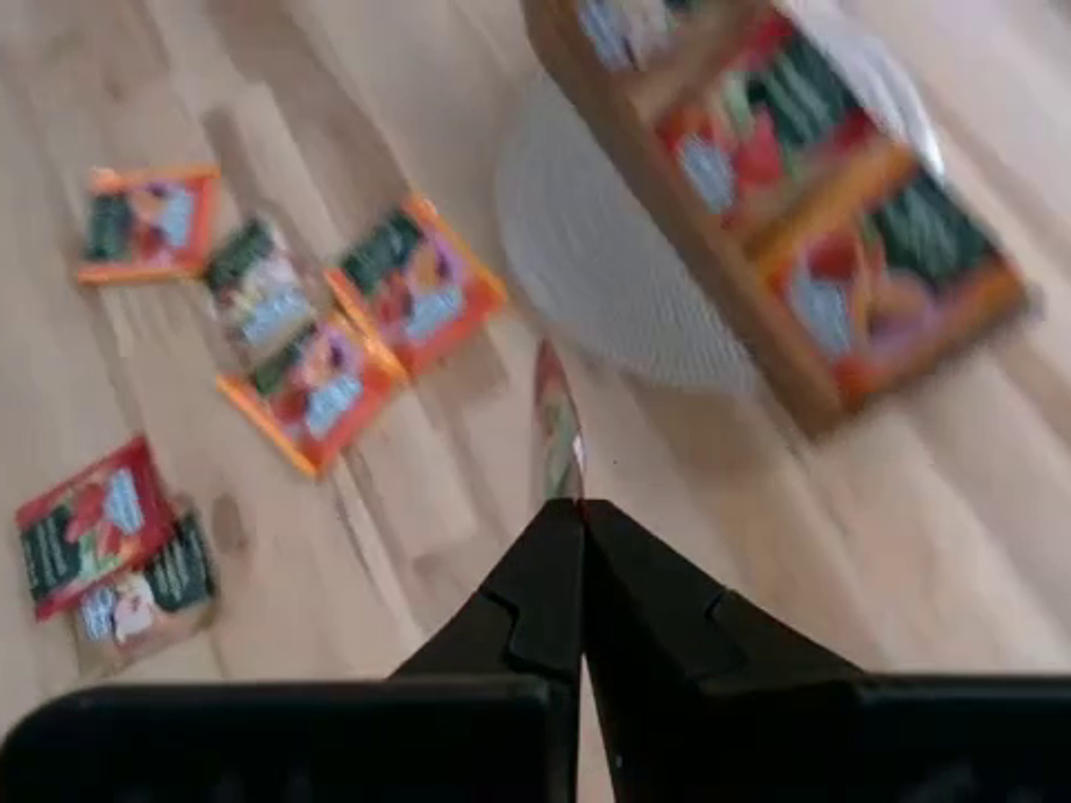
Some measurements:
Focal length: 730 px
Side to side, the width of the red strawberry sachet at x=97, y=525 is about 7.6 centimetres.
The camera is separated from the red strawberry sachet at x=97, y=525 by 34.6 centimetres.
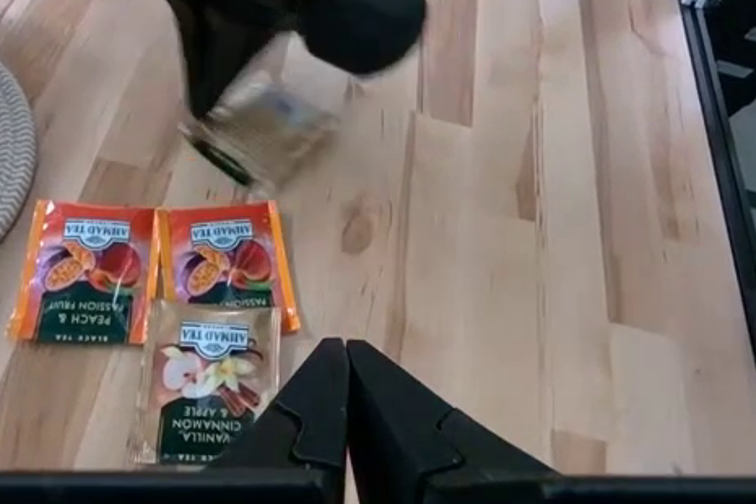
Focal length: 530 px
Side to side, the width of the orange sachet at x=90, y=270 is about 6.3 centimetres.
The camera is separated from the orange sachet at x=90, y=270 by 26.2 centimetres.
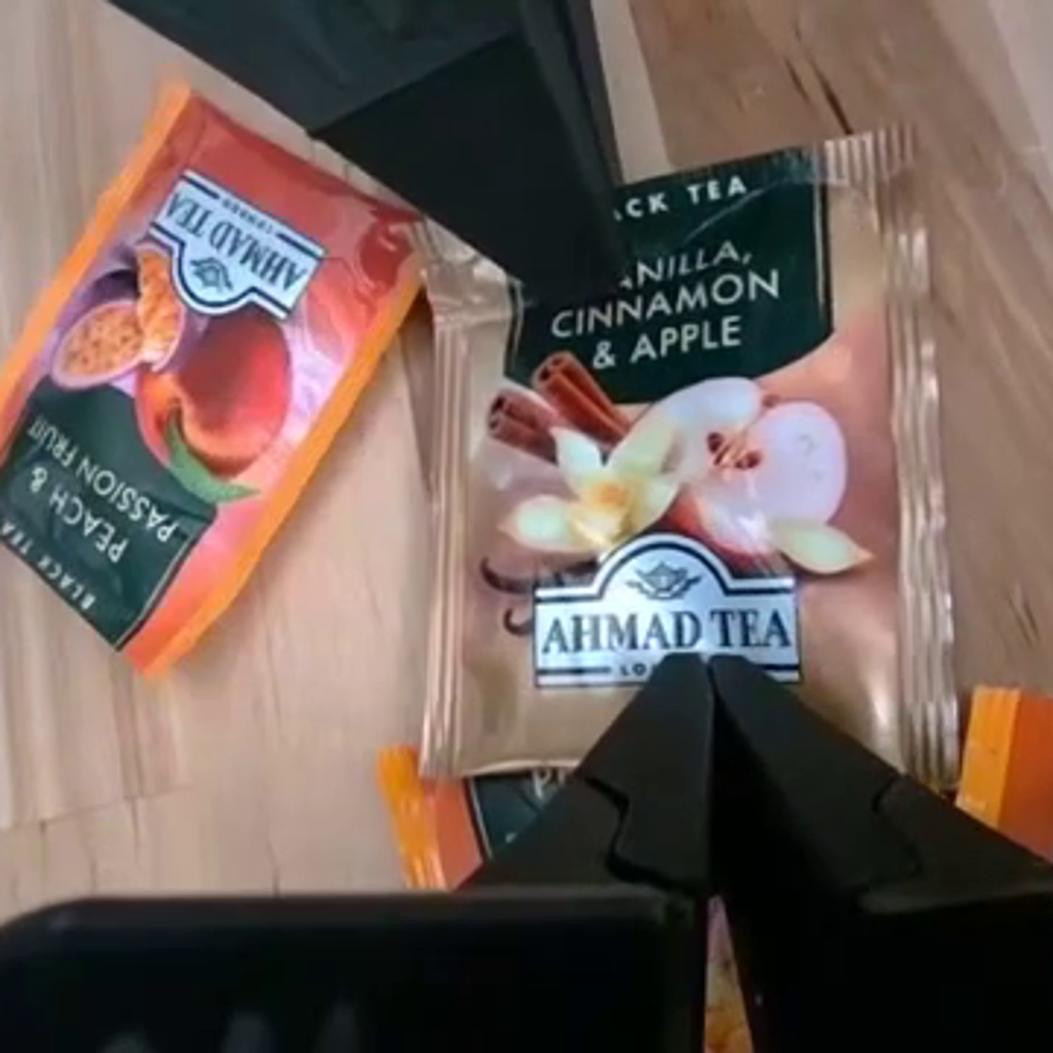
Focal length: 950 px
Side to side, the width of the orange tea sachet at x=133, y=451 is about 7.5 centimetres.
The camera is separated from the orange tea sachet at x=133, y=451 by 14.3 centimetres.
